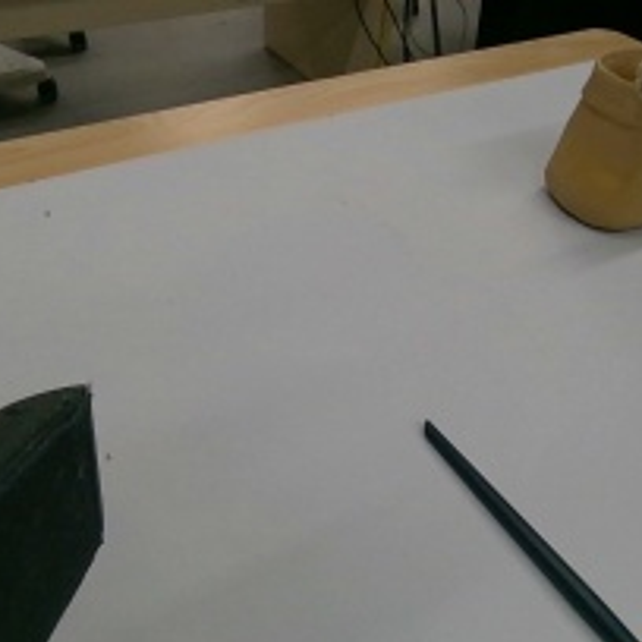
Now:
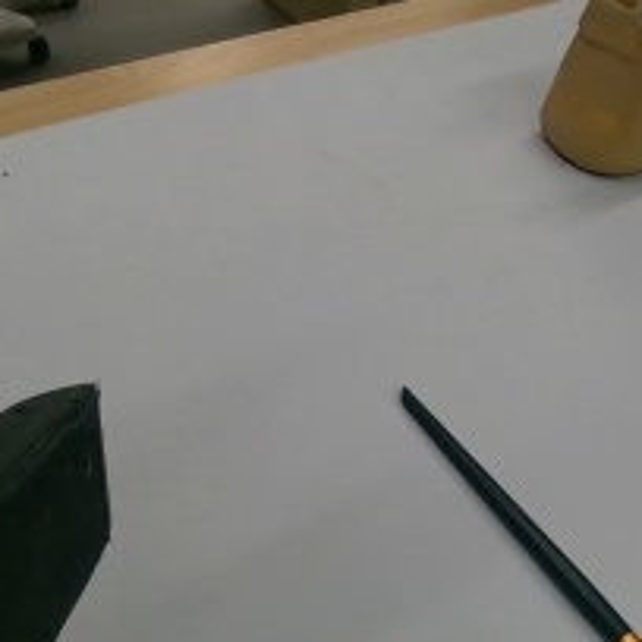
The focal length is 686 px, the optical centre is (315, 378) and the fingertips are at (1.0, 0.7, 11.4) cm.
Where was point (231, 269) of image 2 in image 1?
[254, 305]
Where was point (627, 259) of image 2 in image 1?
[628, 306]
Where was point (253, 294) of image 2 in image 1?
[274, 328]
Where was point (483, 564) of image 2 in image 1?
[499, 581]
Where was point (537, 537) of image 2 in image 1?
[550, 556]
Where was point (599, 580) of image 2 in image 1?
[610, 598]
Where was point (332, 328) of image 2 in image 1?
[348, 360]
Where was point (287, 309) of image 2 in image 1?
[306, 342]
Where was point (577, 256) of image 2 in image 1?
[582, 302]
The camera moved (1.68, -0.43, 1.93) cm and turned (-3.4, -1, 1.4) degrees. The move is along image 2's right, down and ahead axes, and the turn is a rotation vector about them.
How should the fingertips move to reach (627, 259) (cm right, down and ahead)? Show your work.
Match in image 1: (628, 306)
Lens distortion: small
Without the rotation = (628, 306) rotated by (3.4, 1, -1.4) degrees = (643, 256)
Parallax in x = 643 − 627 = 16 px
Pixels from centre = 643 − 315 = 328 px
Depth = (focal length × move right − pixels from centre × move ahead) ÷ parallax = (686 × 1.68 − 328 × 1.93) ÷ 16 = (1152.48 − 633.04) ÷ 16 = 519.44 ÷ 16 = 32.5 cm
Right of the camera = (x − centre x) × depth ÷ focal length = (627 − 315) × 32.5 ÷ 686 = 14.8 cm
Down from the camera = (y − centre y) × depth ÷ focal length = (259 − 378) × 32.5 ÷ 686 = -5.6 cm
Offset = (right, down, depth) − fingertips = (14.8, -5.6, 32.5) − (1.0, 0.7, 11.4) = (13.8, -6.3, 21.1) cm
Is that point where the fingertips would close? no
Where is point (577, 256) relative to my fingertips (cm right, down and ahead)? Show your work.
Match in image 1: (582, 302)
Lens distortion: small
Without the rotation = (582, 302) rotated by (3.4, 1, -1.4) degrees = (596, 253)
Parallax in x = 596 − 577 = 19 px
Pixels from centre = 596 − 315 = 281 px
Depth = (focal length × move right − pixels from centre × move ahead) ÷ parallax = (686 × 1.68 − 281 × 1.93) ÷ 19 = (1152.48 − 542.33) ÷ 19 = 610.15 ÷ 19 = 32.1 cm
Right of the camera = (x − centre x) × depth ÷ focal length = (577 − 315) × 32.1 ÷ 686 = 12.3 cm
Down from the camera = (y − centre y) × depth ÷ focal length = (256 − 378) × 32.1 ÷ 686 = -5.7 cm
Offset = (right, down, depth) − fingertips = (12.3, -5.7, 32.1) − (1.0, 0.7, 11.4) = (11.3, -6.4, 20.7) cm
Is that point where the fingertips would close? no
